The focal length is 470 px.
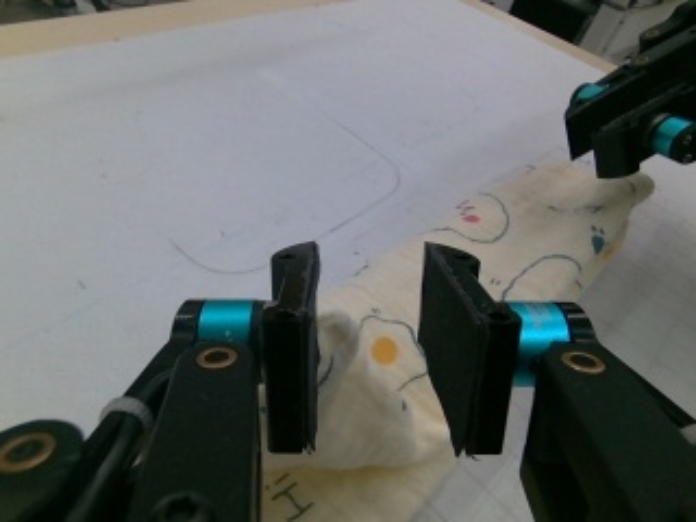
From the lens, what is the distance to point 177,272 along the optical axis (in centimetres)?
20.3

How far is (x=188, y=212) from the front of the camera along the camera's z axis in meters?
0.230

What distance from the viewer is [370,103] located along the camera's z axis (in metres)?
0.345

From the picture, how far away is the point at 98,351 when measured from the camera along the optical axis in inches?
6.74

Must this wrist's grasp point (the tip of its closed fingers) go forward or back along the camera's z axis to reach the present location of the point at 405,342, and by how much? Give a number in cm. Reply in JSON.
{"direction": "forward", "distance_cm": 6.4}

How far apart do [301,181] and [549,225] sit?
0.439 ft

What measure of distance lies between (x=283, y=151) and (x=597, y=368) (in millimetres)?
238

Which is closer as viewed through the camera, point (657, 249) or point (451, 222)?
point (451, 222)

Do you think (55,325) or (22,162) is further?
(22,162)

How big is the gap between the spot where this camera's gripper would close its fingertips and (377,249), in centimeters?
12.9

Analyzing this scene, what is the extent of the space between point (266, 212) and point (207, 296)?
6.2cm

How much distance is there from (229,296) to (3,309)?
8.6 cm

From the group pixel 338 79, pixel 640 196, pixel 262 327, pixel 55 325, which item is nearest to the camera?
pixel 262 327

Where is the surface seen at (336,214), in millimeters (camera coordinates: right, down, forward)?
(-7, -25, 253)

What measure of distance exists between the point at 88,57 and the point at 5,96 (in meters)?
0.066

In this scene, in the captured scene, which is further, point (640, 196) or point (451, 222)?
point (640, 196)

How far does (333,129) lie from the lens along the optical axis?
12.18 inches

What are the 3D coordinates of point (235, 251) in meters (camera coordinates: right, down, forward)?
(-0.053, -0.005, 0.220)

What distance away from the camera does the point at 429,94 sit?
374 mm

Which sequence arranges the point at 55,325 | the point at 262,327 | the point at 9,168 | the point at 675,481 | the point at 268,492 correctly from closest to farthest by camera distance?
the point at 675,481
the point at 262,327
the point at 268,492
the point at 55,325
the point at 9,168

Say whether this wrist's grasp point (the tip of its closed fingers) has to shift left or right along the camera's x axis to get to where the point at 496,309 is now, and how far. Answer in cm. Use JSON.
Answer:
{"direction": "right", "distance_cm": 2.1}

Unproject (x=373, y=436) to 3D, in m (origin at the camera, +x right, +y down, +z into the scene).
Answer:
(0.007, 0.048, 0.130)

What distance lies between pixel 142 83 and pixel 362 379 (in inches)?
10.52

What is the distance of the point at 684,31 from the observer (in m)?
0.218

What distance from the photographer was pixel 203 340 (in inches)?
3.16

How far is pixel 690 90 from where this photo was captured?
8.17 inches

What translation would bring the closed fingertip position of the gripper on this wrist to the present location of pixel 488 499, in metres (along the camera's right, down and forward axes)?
(0.045, 0.077, 0.054)
